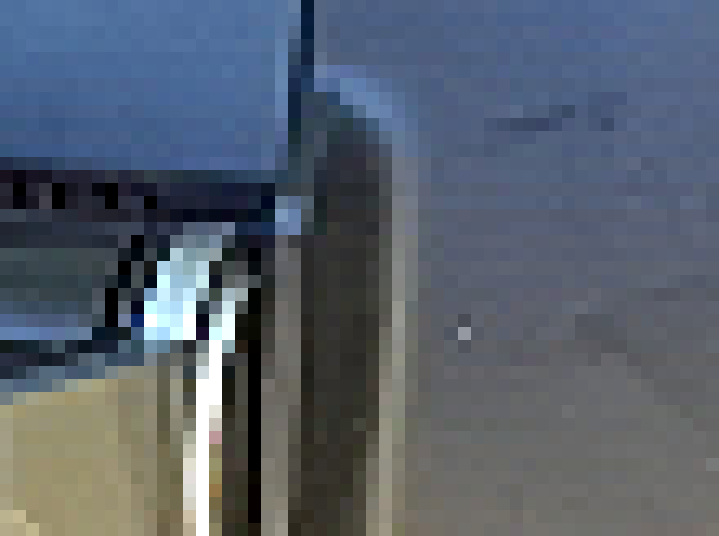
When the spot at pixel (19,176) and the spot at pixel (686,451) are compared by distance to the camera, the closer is the spot at pixel (686,451).
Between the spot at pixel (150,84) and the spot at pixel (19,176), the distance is seven centimetres.
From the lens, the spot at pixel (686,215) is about forty centimetres away.
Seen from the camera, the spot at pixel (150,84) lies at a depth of forty-five centimetres.
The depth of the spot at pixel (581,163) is forty-one centimetres.
